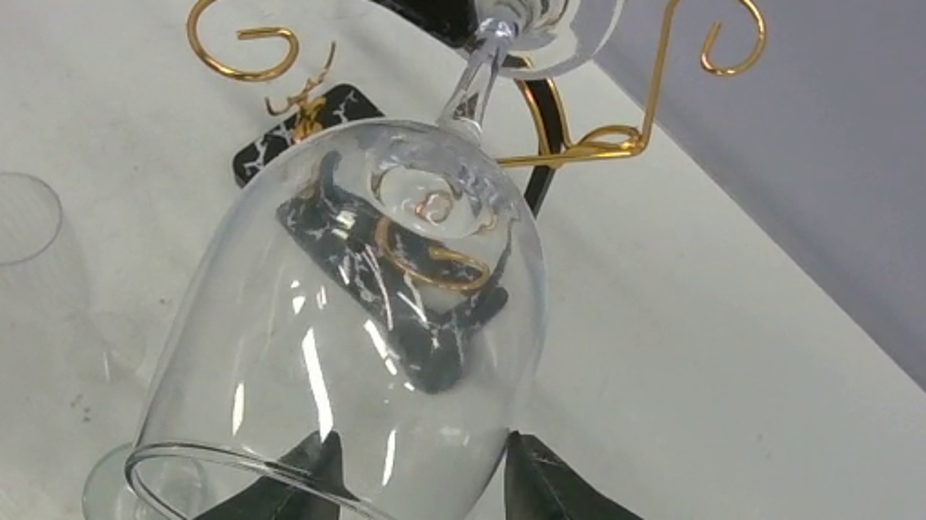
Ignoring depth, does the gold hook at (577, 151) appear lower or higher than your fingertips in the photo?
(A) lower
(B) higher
(B) higher
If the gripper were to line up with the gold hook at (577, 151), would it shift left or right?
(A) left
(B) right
(B) right
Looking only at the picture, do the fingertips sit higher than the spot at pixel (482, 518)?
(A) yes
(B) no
(A) yes
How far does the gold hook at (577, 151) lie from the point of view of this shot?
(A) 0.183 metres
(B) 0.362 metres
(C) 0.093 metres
(B) 0.362 metres
